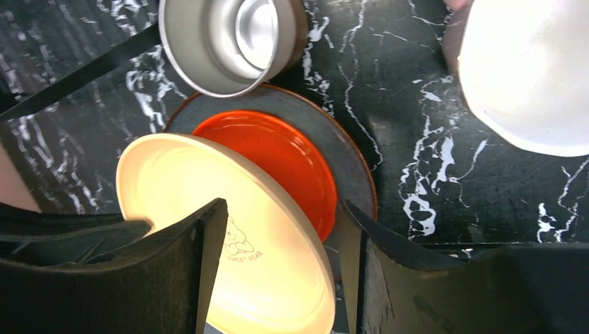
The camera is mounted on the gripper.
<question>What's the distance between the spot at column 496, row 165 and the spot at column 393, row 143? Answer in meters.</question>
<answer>Approximately 0.079 m</answer>
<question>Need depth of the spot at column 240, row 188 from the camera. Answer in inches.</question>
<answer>Approximately 8.2 in</answer>
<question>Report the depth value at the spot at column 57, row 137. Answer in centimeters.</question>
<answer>Approximately 38.0 cm</answer>
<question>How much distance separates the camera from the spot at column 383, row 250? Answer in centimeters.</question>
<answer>Approximately 8.1 cm</answer>
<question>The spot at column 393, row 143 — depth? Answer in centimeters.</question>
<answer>Approximately 25.1 cm</answer>
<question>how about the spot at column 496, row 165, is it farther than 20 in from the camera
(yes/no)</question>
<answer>No</answer>
